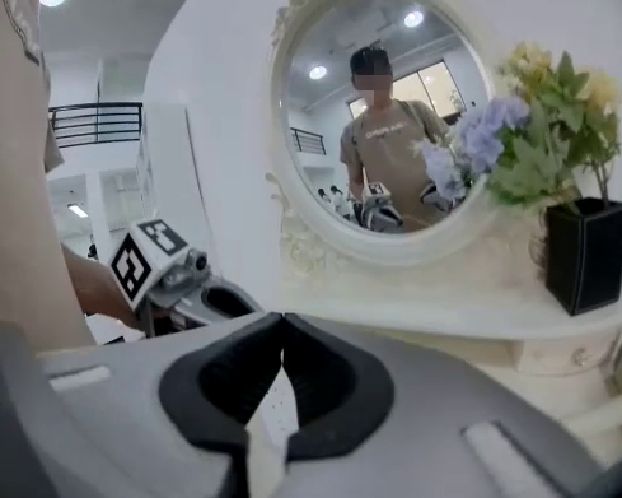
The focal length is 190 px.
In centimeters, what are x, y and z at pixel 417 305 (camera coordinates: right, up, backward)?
(18.8, -10.2, -32.5)

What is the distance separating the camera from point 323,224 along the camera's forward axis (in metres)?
0.457

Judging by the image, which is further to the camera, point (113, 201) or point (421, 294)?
point (113, 201)

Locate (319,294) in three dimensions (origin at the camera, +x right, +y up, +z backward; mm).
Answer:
(23, -116, -489)

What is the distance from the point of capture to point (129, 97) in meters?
1.809

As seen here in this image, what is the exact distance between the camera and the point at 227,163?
68.7 cm

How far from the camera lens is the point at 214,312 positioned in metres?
0.183

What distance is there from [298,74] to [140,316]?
2.002ft

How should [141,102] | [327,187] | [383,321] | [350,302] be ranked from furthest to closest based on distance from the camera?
[141,102] → [327,187] → [350,302] → [383,321]

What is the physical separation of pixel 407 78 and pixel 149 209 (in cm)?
170.6

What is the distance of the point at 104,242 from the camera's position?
1.731 metres

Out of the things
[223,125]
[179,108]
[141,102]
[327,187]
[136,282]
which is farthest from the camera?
[141,102]

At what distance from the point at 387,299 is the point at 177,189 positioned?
3.615ft

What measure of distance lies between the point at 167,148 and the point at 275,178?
0.862 metres

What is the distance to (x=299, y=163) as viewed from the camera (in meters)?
0.481

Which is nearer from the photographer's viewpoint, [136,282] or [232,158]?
[136,282]

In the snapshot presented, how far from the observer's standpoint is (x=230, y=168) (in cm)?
67.8

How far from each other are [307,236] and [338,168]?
18.8 centimetres

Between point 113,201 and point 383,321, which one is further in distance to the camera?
point 113,201

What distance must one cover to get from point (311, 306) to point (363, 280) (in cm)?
13.0

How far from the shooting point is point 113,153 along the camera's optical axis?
167.7 cm

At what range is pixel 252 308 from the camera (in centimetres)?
22.9

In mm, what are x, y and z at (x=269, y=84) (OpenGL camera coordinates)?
(-103, 445, -398)
